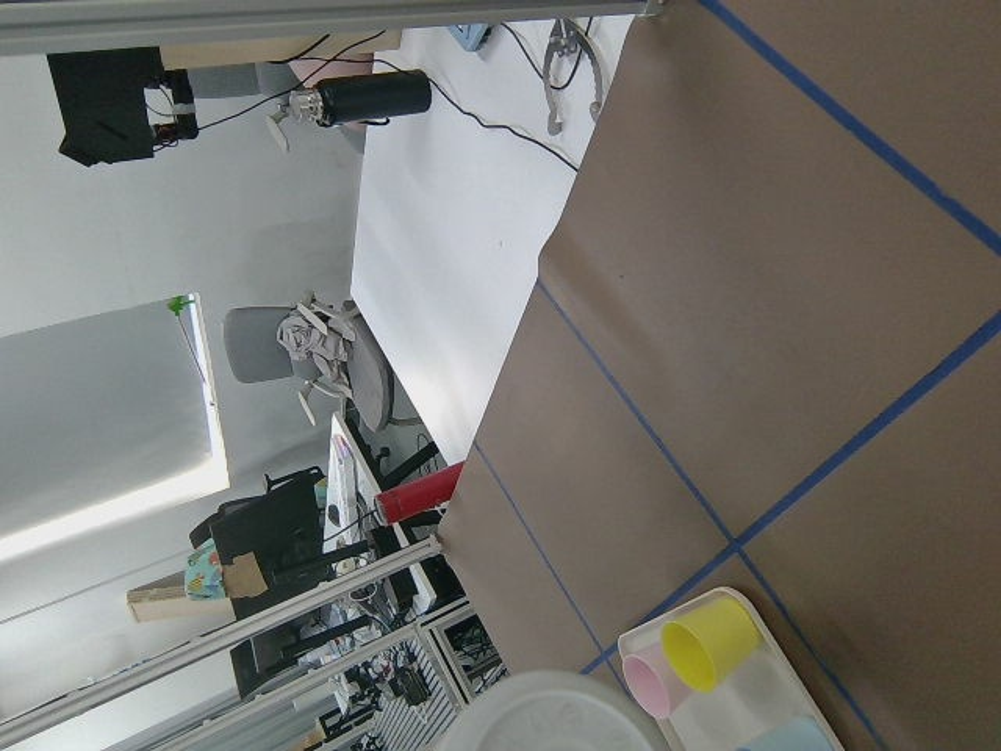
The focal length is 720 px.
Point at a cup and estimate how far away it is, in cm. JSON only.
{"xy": [713, 637], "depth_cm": 71.7}
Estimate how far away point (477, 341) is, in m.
1.339
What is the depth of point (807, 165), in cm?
56.1
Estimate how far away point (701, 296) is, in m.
0.695
